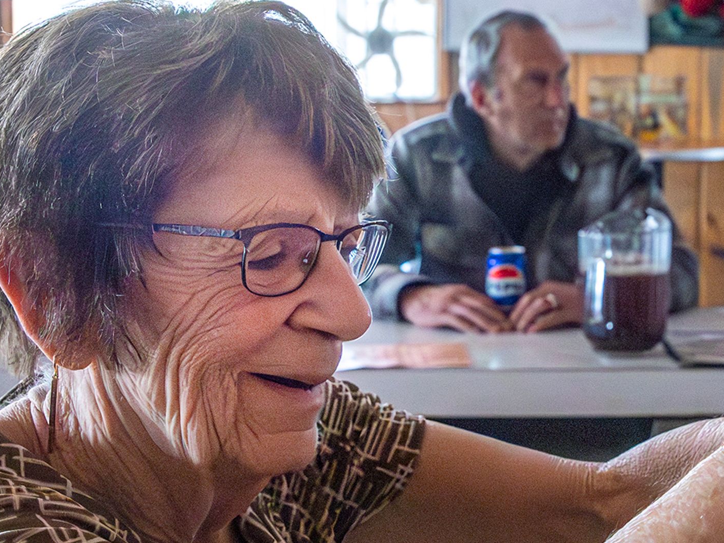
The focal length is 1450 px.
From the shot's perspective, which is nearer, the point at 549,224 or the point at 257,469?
the point at 257,469

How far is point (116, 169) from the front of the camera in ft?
3.42

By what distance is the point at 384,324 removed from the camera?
2.82 meters

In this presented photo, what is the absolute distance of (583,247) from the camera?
248 cm

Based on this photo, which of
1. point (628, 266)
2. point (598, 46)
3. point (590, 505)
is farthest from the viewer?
point (598, 46)

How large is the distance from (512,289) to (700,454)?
1.48 meters

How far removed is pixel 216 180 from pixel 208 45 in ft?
0.33

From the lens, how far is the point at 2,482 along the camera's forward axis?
1005 mm

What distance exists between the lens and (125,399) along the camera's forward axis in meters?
1.11

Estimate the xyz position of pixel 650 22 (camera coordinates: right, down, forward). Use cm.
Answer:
(108, -93, 538)

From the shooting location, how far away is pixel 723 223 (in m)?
5.44

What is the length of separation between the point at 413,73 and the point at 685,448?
4313 mm

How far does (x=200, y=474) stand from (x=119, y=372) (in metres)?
0.10

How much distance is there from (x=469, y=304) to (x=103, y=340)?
5.63 ft

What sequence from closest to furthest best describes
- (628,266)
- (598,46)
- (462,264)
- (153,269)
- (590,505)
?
1. (153,269)
2. (590,505)
3. (628,266)
4. (462,264)
5. (598,46)

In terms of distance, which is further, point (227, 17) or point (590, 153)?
point (590, 153)

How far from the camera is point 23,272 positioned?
1.09 metres

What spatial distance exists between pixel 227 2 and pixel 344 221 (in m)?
0.19

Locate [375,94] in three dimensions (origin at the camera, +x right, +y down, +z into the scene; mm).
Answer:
(57, -651, 5435)

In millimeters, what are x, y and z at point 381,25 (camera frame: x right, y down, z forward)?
(81, -914, 5491)

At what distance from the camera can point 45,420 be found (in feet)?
3.81

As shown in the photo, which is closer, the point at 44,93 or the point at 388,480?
the point at 44,93

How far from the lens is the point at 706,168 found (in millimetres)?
5436
